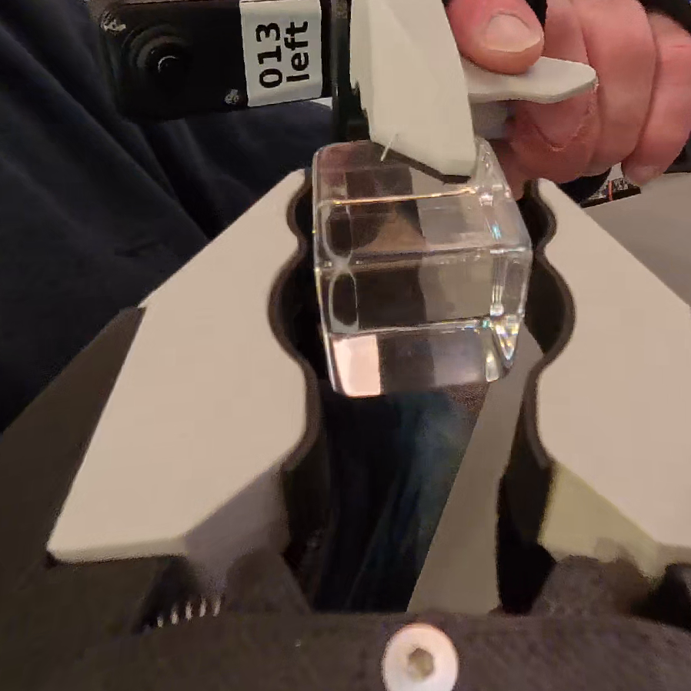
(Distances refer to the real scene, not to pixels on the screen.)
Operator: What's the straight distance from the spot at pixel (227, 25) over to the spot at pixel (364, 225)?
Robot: 14.2 cm
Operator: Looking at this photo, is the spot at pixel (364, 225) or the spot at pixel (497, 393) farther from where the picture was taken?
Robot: The spot at pixel (497, 393)
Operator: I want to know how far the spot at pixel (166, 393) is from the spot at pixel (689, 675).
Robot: 6.3 cm
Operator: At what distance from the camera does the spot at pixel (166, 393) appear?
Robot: 8.4 cm
